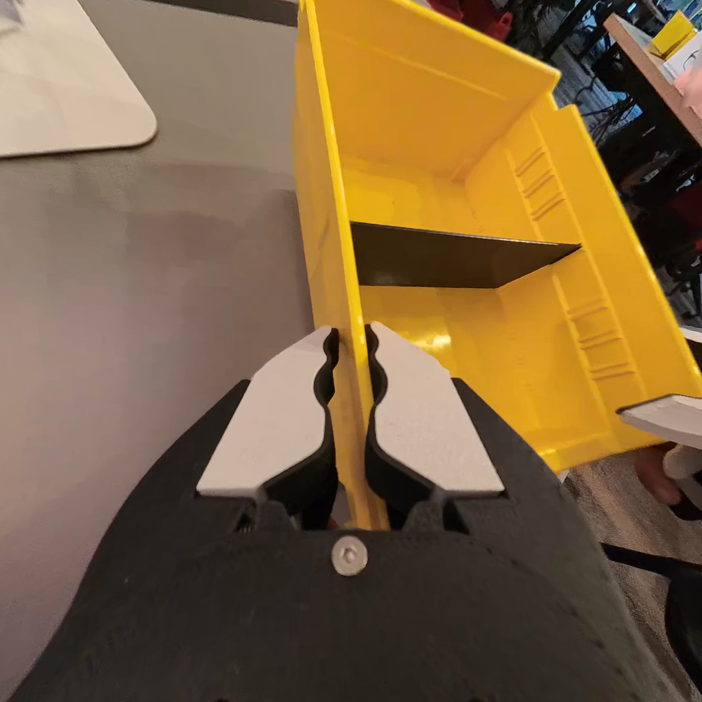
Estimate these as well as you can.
In this image, the depth of the surface at (329,270) is roughly 5.6 inches.
Looking at the surface at (698,147) and the surface at (406,393), what sits nearer the lens is the surface at (406,393).
Measured from the camera, the closer of the surface at (494,359) and the surface at (165,273) is the surface at (165,273).
Measured from the camera, the surface at (14,493) is 5.1 inches away.
In the real scene, the surface at (406,393) and the surface at (555,214) are separated by 9.3 inches, point to point.
The distance between the lens and the surface at (555,214) is 9.1 inches.
